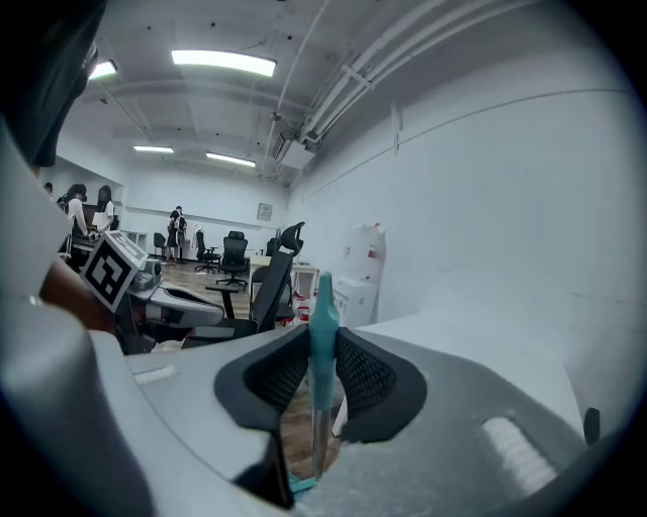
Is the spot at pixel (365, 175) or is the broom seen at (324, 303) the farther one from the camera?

spot at pixel (365, 175)

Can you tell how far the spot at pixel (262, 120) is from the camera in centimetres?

230

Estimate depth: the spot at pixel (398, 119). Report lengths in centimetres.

113

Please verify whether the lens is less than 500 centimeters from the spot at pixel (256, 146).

yep

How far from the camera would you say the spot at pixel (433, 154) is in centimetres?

86

